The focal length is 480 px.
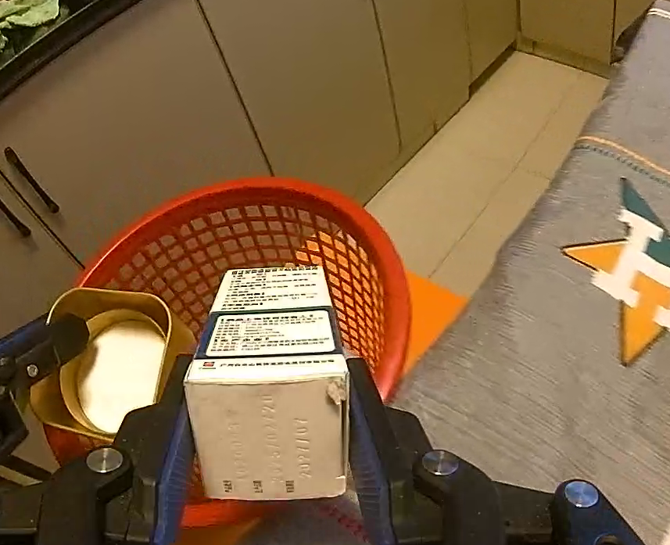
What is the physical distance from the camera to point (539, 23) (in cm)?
138.0

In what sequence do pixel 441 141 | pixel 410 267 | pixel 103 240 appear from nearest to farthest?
pixel 103 240 < pixel 410 267 < pixel 441 141

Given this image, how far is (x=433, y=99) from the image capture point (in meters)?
1.254

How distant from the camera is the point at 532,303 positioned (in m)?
0.206

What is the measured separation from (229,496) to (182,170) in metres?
0.731

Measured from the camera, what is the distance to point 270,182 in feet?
0.933

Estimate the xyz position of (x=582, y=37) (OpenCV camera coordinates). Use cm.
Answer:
(85.3, -74.7, 130.0)

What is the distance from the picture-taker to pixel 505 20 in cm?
136.4

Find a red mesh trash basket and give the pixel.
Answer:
[276, 245]

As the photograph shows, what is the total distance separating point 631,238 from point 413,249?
0.933m

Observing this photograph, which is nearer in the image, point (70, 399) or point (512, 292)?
point (70, 399)

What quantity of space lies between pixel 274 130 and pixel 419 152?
1.900ft

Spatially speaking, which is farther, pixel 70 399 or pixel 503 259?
pixel 503 259

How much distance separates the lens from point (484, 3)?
1221mm

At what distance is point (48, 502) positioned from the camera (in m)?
0.060

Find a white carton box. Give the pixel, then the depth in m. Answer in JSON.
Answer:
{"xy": [268, 409], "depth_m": 0.099}

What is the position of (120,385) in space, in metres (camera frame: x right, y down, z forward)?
(-0.090, 0.050, 0.185)

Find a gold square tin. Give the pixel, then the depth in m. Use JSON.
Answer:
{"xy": [112, 370], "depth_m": 0.188}

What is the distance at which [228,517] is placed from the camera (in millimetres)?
169

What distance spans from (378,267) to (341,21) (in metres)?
0.796
